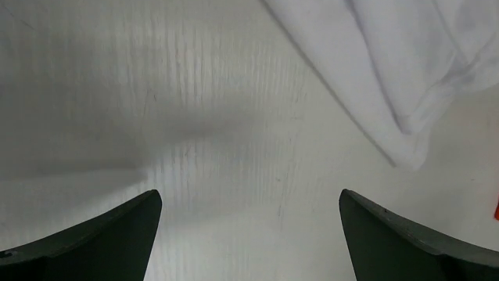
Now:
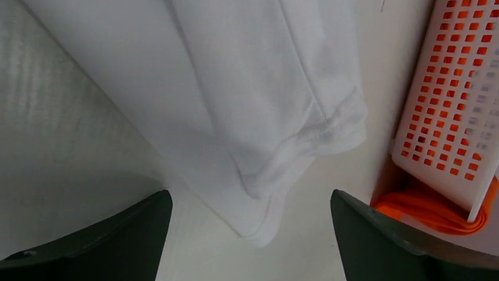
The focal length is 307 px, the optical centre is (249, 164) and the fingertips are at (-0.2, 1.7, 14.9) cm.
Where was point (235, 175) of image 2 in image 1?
[392, 117]
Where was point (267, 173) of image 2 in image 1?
[416, 114]
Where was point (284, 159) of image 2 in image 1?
[430, 102]
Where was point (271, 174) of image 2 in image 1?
[419, 115]
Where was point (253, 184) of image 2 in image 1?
[406, 123]
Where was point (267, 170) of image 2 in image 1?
[416, 112]
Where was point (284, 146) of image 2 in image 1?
[430, 92]
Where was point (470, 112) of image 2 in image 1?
out of view
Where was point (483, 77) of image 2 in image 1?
out of view
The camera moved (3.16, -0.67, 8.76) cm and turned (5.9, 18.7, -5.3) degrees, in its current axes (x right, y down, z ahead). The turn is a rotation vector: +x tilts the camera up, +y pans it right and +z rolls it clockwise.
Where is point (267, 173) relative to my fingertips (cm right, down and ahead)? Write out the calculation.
Match in image 1: (416, 114)
Lens distortion: too large to triangulate
Estimated depth: about 18.7 cm
Right of the camera = (x - centre x) * depth / focal length = (267 - 249) * 18.7 / 307 = 1.1 cm
Down from the camera = (y - centre y) * depth / focal length = (173 - 164) * 18.7 / 307 = 0.5 cm
From the fingertips = (right, down, depth) - fingertips = (1.1, 0.5, 18.7) - (-0.2, 1.7, 14.9) = (1.3, -1.2, 3.8) cm
Would the fingertips close on that exact spot? no
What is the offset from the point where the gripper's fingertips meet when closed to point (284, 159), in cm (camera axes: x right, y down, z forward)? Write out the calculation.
Match in image 1: (430, 102)
Lens distortion: too large to triangulate
Estimated depth: about 19.5 cm
Right of the camera = (x - centre x) * depth / focal length = (284 - 249) * 19.5 / 307 = 2.2 cm
Down from the camera = (y - centre y) * depth / focal length = (159 - 164) * 19.5 / 307 = -0.3 cm
From the fingertips = (right, down, depth) - fingertips = (2.2, -0.3, 19.5) - (-0.2, 1.7, 14.9) = (2.4, -2.0, 4.6) cm
Would the fingertips close on that exact spot? no
